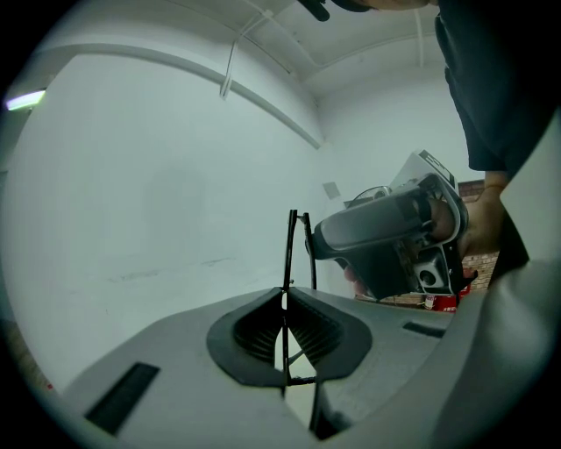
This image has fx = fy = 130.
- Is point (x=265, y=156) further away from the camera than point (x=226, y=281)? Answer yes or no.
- yes
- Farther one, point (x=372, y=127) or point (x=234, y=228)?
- point (x=372, y=127)
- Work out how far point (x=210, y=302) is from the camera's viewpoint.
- 19.5 in
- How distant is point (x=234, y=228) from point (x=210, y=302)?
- 14.4 in
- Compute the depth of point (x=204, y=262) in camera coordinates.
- 20.0 in
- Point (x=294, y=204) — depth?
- 40.7 in
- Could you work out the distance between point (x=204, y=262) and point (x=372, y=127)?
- 84.5 in
